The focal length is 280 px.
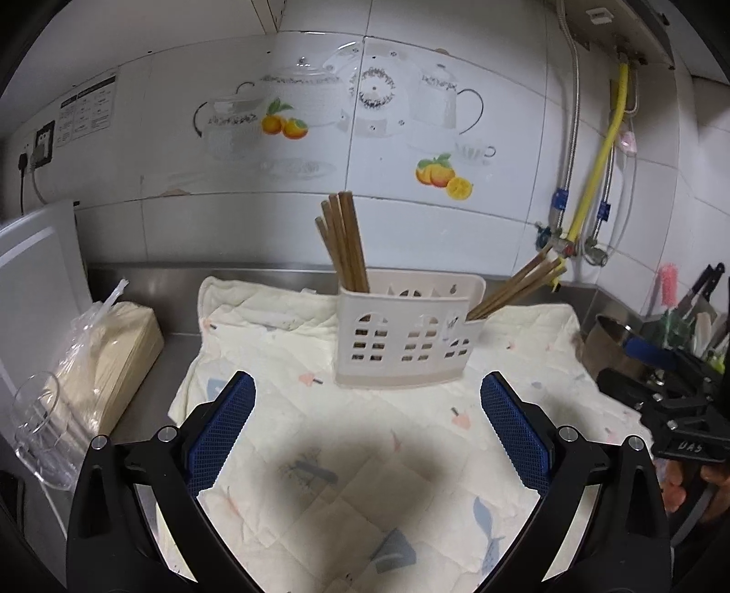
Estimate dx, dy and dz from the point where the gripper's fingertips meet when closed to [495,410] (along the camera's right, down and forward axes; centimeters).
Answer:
(4.9, 0.9, -3.7)

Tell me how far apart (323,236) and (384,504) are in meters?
0.267

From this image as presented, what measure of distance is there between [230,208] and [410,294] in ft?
0.928

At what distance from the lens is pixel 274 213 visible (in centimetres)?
37.4

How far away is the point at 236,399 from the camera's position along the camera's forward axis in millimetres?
89

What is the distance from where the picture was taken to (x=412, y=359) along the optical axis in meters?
0.344

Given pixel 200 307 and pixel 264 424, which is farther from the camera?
pixel 200 307

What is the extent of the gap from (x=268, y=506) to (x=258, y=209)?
1.204 ft

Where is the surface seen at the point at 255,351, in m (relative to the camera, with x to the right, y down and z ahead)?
(-0.158, 0.079, 0.371)

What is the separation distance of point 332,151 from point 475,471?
1.428ft

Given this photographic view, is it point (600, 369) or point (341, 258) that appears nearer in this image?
point (341, 258)

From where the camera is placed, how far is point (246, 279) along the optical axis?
380mm

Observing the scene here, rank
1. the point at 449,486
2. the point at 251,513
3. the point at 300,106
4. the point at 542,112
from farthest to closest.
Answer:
the point at 542,112 → the point at 300,106 → the point at 449,486 → the point at 251,513

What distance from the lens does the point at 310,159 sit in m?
0.347

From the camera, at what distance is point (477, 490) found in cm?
22.6

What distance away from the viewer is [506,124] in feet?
1.166

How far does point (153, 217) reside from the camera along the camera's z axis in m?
0.333

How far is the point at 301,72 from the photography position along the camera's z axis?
11.13 inches

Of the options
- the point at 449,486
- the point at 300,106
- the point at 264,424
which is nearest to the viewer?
the point at 449,486

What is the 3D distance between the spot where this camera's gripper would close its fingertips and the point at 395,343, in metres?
0.200

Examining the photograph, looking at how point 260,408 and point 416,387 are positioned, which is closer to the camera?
point 260,408

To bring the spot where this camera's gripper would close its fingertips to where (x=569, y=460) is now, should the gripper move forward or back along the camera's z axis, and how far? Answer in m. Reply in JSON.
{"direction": "back", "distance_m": 0.079}

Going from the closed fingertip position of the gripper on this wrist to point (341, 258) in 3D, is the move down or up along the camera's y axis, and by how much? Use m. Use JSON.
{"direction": "up", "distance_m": 0.070}

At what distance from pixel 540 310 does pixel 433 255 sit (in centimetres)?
27.4

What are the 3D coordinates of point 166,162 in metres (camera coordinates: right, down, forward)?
(-0.296, -0.195, 0.300)

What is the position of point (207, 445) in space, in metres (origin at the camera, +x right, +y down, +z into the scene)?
(-0.048, 0.045, 0.066)

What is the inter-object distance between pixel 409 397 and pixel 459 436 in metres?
0.085
